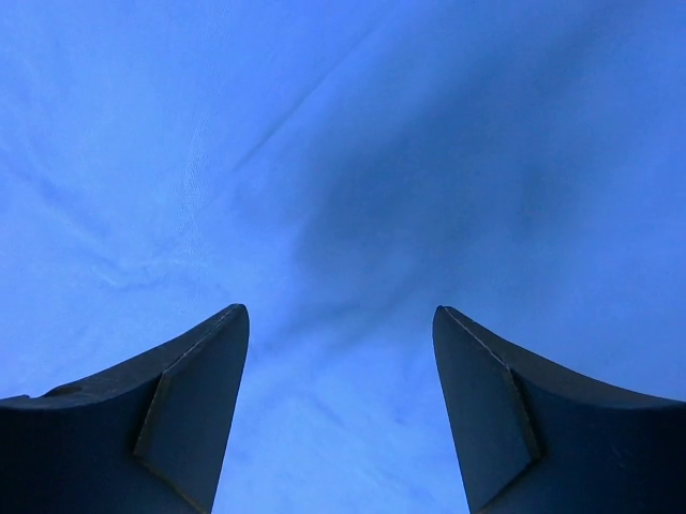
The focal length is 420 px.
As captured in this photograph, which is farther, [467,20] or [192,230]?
[192,230]

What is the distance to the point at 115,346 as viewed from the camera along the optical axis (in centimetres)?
20.6

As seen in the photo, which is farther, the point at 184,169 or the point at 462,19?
the point at 184,169

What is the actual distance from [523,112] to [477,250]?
5.7 centimetres

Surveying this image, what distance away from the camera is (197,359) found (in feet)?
0.330

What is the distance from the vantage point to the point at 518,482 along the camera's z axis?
77mm

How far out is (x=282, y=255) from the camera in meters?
0.186

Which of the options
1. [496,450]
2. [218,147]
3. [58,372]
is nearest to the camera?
[496,450]

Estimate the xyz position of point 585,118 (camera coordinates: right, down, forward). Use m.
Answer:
(0.094, -0.052, 0.159)

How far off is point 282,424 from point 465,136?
16.3cm

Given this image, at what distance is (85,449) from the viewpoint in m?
0.059

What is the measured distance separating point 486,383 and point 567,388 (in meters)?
0.022

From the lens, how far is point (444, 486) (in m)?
0.223

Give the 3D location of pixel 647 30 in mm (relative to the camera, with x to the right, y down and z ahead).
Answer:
(110, -81, 149)

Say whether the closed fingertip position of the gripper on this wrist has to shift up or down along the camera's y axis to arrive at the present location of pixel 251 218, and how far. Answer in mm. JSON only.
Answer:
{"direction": "up", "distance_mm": 34}

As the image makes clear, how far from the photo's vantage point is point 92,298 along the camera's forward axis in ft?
0.650

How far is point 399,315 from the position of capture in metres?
0.191

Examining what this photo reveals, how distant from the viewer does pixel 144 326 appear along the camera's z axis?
201 mm

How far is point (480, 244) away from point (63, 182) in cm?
18.1

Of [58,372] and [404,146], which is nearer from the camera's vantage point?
[404,146]

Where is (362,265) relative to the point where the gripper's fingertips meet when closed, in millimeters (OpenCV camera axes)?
(13, -15, 35)

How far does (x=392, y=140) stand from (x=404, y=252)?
0.047 m

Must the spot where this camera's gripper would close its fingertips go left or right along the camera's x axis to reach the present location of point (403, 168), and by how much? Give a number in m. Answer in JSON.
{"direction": "right", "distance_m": 0.028}

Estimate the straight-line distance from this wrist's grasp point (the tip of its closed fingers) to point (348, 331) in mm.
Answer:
50

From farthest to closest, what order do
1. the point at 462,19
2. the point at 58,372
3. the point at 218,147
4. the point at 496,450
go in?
the point at 58,372 > the point at 218,147 > the point at 462,19 > the point at 496,450

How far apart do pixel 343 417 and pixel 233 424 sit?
0.058 metres

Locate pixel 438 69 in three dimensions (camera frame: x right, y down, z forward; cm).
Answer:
(3.7, -7.0, 15.8)
